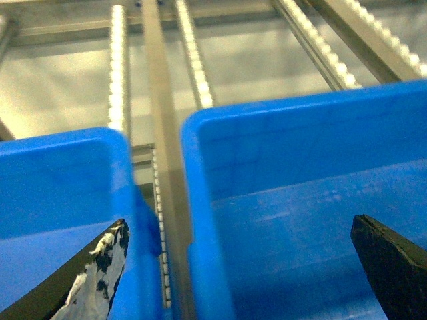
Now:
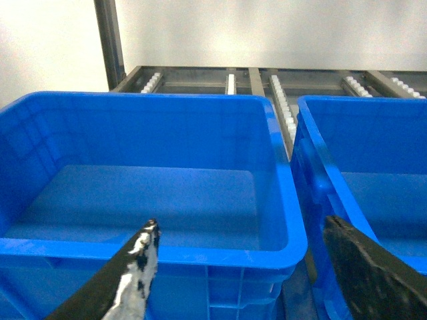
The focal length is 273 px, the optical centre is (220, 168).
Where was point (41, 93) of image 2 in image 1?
out of view
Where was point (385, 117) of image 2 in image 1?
[330, 116]
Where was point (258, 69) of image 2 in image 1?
out of view
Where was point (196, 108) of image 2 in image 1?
out of view
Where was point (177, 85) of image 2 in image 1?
[40, 31]
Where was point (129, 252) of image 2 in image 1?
on the gripper
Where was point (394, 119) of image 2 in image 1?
[344, 115]
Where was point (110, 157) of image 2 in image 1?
out of view
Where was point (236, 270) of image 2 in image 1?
out of view
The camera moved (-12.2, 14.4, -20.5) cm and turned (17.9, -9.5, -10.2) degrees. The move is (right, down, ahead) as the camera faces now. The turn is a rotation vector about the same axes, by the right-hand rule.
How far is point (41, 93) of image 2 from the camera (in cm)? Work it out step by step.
Same point in image 1: out of view, so can't triangulate
Estimated depth ≈ 46.3 cm
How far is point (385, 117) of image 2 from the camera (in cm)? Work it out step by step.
Same point in image 1: (330, 116)
Lens distortion: small
With the camera's turn undone = (330, 116) rotated by (-17.9, 9.5, 10.2) degrees = (388, 228)
Disparity in y = 228 - 117 = 111 px
Pixels from centre = 228 - 168 = 60 px
Depth = (focal length * move down - pixels from centre * move ahead) / disparity = (273 * 14.4 - 60 * (-20.5)) / 111 = (3931.2 - (-1230)) / 111 = 5161.2 / 111 = 46.5 cm
